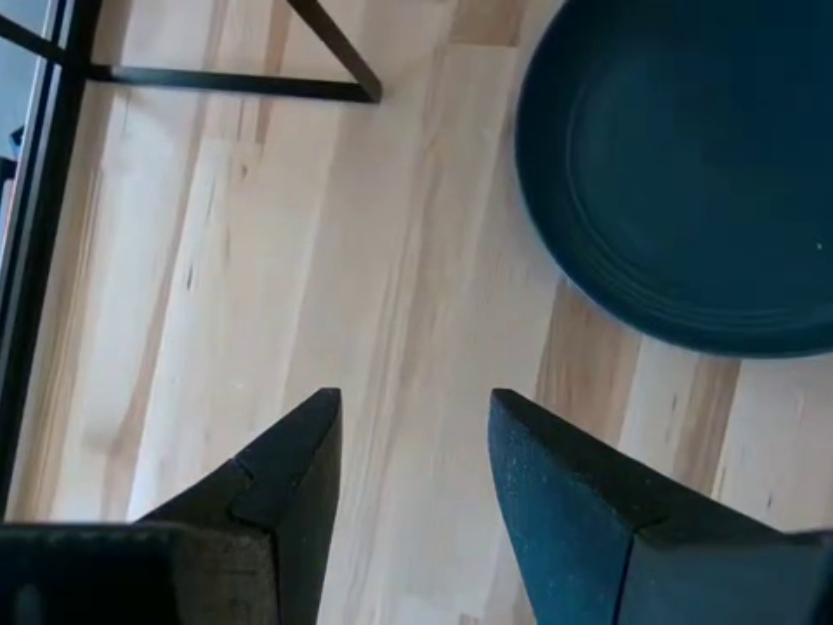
How far is it, along the gripper's heading, from the fingertips to the round matte black plate seen at x=721, y=138? Use a full sentence.
The forward distance from the fingertips along the tool axis to the round matte black plate seen at x=721, y=138 is 7.0 inches.
What planar move lines the claw up with the round matte black plate seen at x=721, y=138, no forward motion? Use a full sentence.
Aligning the claw with the round matte black plate seen at x=721, y=138 in the gripper frame takes 6.0 inches to the right and 1.8 inches up.
